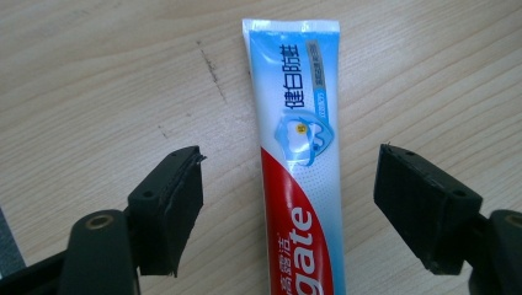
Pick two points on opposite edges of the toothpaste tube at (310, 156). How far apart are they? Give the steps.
Real size: about 4.0 cm
Edge pixels: (262, 158), (338, 156)
Apparent size = sqrt((338 - 262)^2 + (158 - 156)^2) = 76 px
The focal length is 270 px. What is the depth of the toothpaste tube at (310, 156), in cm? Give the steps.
Distance from the camera = focal length * real size / apparent size = 270 * 4.0 / 76 = 14.2 cm
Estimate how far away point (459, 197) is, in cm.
6.6
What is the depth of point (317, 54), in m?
0.152
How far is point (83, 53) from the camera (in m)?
0.166
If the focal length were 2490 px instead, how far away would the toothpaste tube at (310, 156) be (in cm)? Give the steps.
Distance from the camera = focal length * real size / apparent size = 2490 * 4.0 / 76 = 131.1 cm
